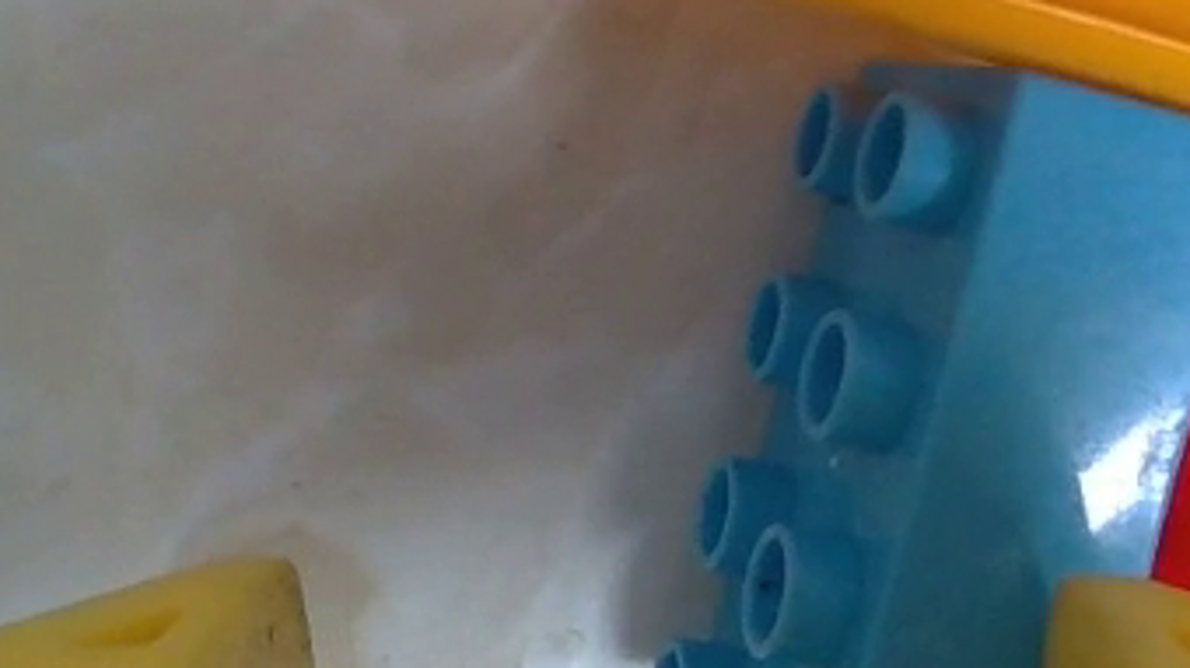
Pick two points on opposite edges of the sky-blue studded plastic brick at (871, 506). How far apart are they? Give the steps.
True size ≈ 3.1 cm
Opposite edges: (720, 466), (1119, 572)
Size in the image = √((1119 − 720)² + (572 − 466)²) = 413 px
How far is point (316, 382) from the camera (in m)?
0.113
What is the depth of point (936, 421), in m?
0.090
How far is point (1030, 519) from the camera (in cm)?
9.2
